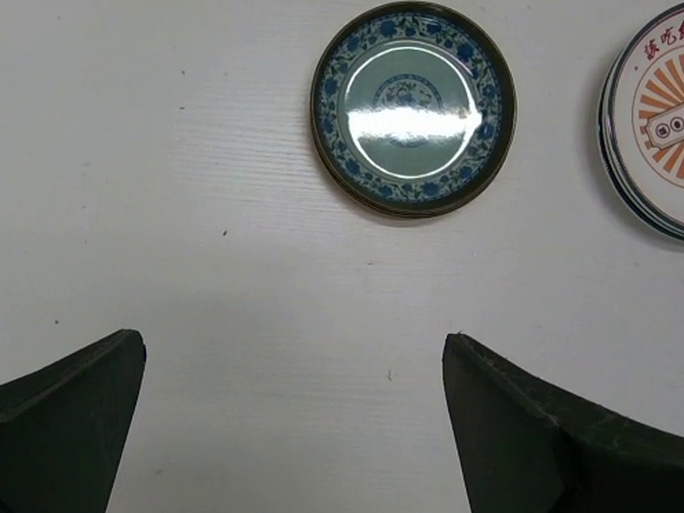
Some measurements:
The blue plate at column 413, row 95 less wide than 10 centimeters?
No
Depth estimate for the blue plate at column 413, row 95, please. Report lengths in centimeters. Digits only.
40.0
